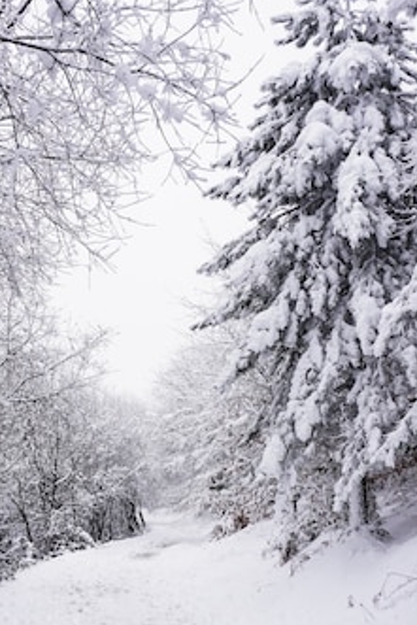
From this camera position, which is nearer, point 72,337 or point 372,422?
point 372,422

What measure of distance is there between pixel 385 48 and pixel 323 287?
3968 millimetres

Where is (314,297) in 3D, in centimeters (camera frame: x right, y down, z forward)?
(167, -19, 974)

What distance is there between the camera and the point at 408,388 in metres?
8.91

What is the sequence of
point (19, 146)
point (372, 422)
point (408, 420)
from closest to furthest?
point (19, 146)
point (408, 420)
point (372, 422)

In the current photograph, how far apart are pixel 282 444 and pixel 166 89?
742cm

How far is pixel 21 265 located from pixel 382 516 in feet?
26.1

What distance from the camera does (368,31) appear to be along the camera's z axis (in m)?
10.7

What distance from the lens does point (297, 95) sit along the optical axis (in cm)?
1114

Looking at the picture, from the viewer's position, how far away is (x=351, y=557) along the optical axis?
919cm

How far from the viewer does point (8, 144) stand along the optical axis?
4175mm

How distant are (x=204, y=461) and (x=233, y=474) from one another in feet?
7.61

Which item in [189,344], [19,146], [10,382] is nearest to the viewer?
[19,146]

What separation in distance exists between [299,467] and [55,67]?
8.21 m

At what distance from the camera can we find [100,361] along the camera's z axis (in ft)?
92.8

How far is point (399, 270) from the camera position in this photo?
32.8ft

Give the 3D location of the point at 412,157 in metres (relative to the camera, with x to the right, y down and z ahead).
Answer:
(2.29, -1.69, 7.20)

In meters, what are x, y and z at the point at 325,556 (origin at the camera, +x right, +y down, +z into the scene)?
(1.99, 4.14, 9.77)

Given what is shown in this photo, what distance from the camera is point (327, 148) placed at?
978 centimetres

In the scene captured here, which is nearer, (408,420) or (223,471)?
(408,420)

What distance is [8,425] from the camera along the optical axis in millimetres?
19282

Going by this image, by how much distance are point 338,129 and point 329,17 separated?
209cm

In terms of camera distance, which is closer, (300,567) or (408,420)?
(408,420)
